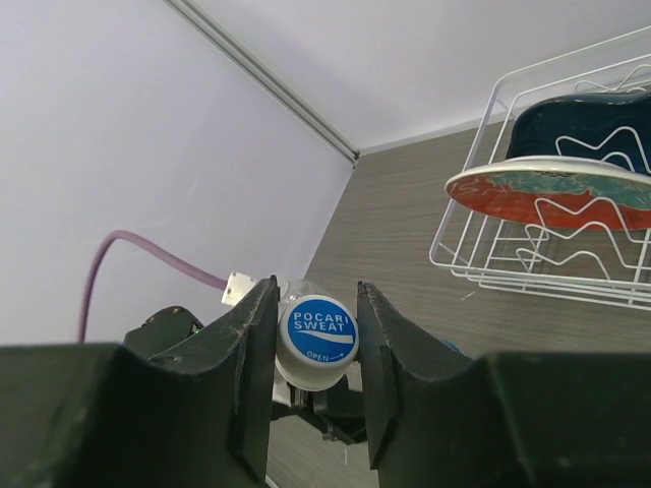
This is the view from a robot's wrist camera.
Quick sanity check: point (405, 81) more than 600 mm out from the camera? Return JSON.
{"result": true}
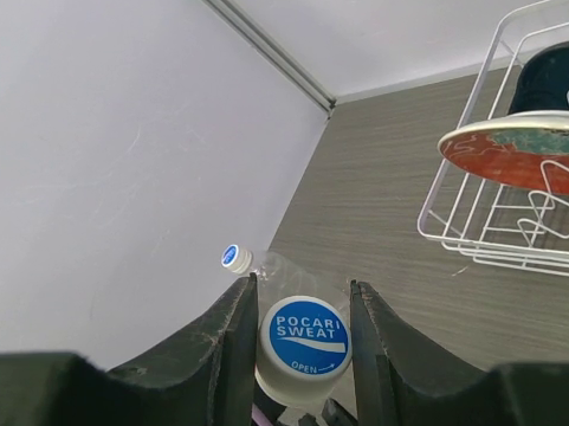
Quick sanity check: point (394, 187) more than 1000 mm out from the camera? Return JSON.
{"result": false}
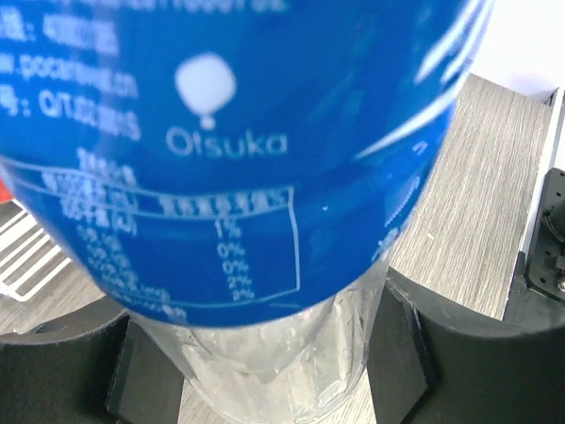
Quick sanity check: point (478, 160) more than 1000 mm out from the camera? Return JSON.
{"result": false}
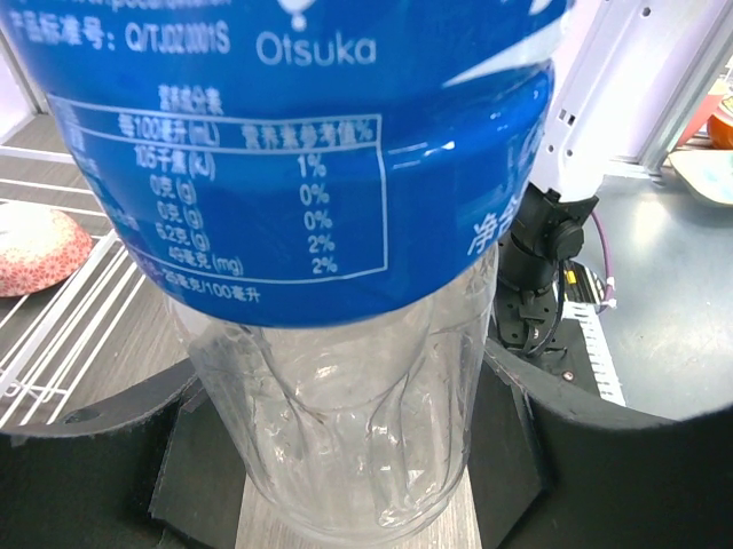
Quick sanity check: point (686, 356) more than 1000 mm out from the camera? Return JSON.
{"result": false}
